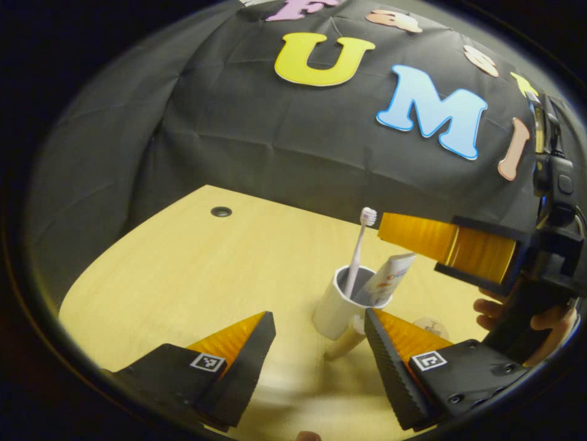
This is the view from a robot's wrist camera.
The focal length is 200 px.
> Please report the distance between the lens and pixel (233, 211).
553 millimetres.
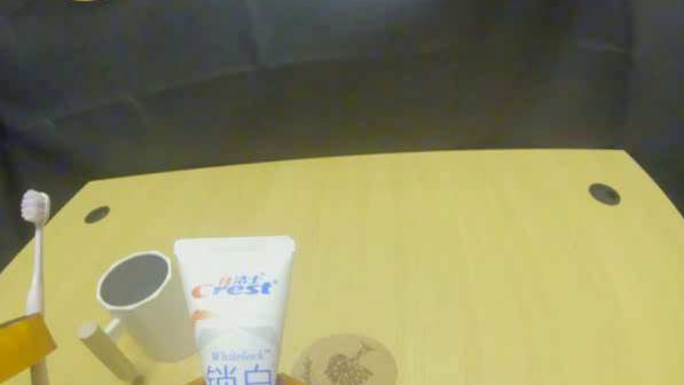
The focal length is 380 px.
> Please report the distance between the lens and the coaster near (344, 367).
315 millimetres.
